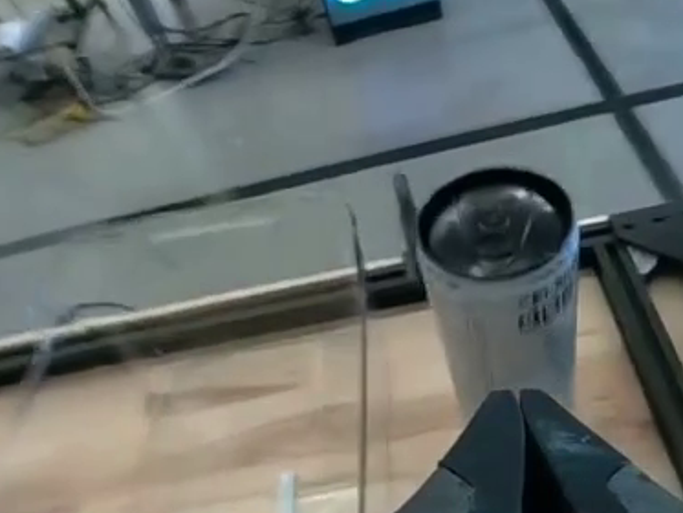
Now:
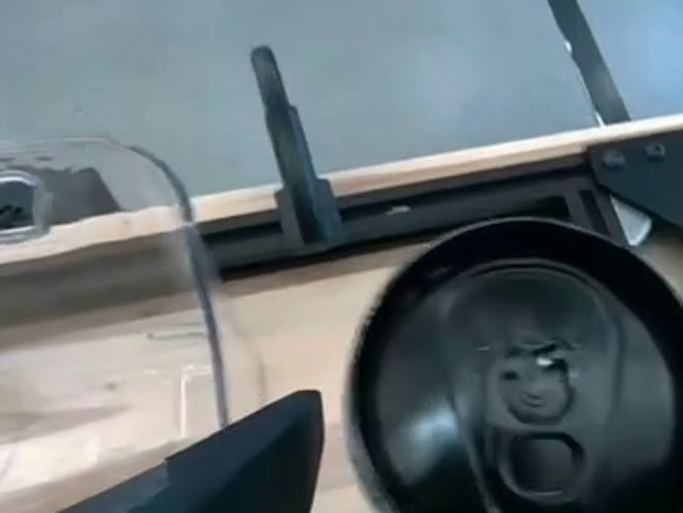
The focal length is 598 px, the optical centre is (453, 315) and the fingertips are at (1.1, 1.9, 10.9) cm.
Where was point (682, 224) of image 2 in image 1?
[679, 257]
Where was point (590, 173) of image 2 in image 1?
[612, 231]
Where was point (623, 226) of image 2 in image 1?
[636, 263]
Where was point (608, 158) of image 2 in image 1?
[624, 221]
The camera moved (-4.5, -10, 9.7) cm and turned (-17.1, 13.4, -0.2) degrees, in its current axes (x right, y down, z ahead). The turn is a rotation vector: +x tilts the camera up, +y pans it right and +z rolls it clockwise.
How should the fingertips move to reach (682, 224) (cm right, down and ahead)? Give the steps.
Same point in image 1: (679, 257)
Lens distortion: small
Corrected for the turn = (679, 257) rotated by (17.1, -13.4, 0.2) degrees = (540, 75)
Shift in y = 75 - 224 = -149 px
Pixels from centre = 75 - 315 = -240 px
Depth = (focal length * move down - pixels from centre * move ahead) / shift = (598 * (-10) - (-240) * 9.7) / (-149) = (-5980 - (-2328)) / (-149) = -3652 / (-149) = 24.5 cm
Right of the camera = (x - centre x) * depth / focal length = (682 - 453) * 24.5 / 598 = 9.4 cm
Down from the camera = (y - centre y) * depth / focal length = (224 - 315) * 24.5 / 598 = -3.7 cm
From the fingertips = (right, down, depth) - fingertips = (9.4, -3.7, 24.5) - (1.1, 1.9, 10.9) = (8.3, -5.6, 13.6) cm
Between the fingers? no
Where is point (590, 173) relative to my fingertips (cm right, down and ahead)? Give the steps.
Same point in image 1: (612, 231)
Lens distortion: small
Corrected for the turn = (612, 231) rotated by (17.1, -13.4, 0.2) degrees = (476, 41)
Shift in y = 41 - 173 = -132 px
Pixels from centre = 41 - 315 = -274 px
Depth = (focal length * move down - pixels from centre * move ahead) / shift = (598 * (-10) - (-274) * 9.7) / (-132) = (-5980 - (-2657.8)) / (-132) = -3322.2 / (-132) = 25.2 cm
Right of the camera = (x - centre x) * depth / focal length = (590 - 453) * 25.2 / 598 = 5.8 cm
Down from the camera = (y - centre y) * depth / focal length = (173 - 315) * 25.2 / 598 = -6.0 cm
From the fingertips = (right, down, depth) - fingertips = (5.8, -6.0, 25.2) - (1.1, 1.9, 10.9) = (4.7, -7.9, 14.3) cm
Between the fingers? no
